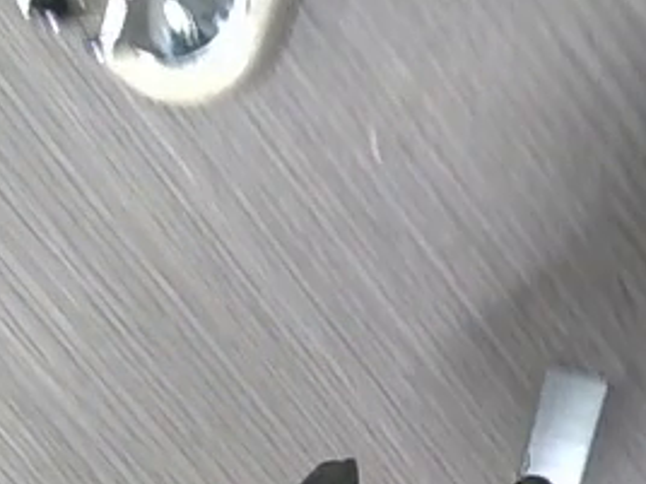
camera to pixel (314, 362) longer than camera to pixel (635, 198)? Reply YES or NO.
YES

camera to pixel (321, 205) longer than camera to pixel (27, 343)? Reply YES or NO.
NO

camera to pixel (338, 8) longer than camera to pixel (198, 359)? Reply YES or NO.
NO

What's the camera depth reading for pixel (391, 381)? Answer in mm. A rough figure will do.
184mm

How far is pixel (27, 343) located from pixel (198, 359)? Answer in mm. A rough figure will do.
41mm

